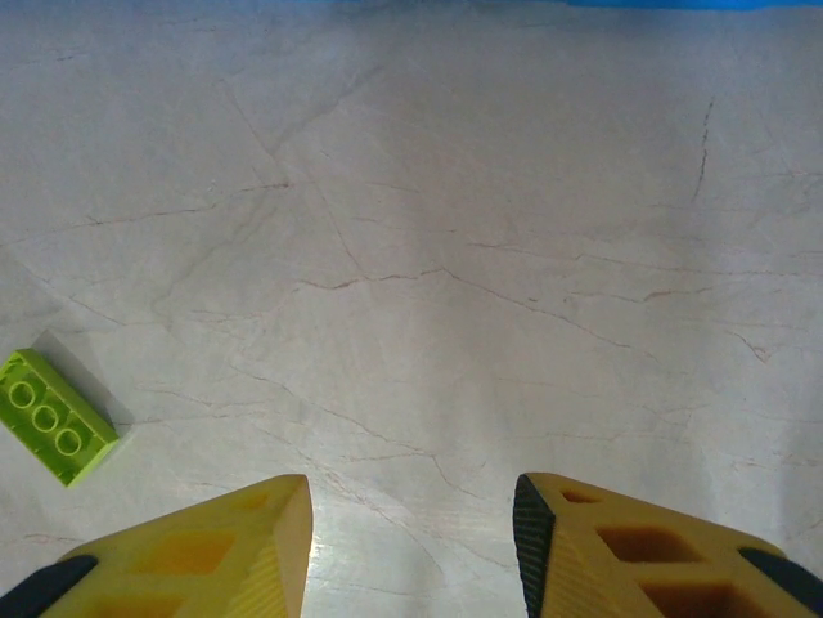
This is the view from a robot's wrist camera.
After going 50 mm forward, am I still short of the lime lego? Return a boolean. -> true
Say whether the lime lego is left of the gripper. Return a boolean. -> true
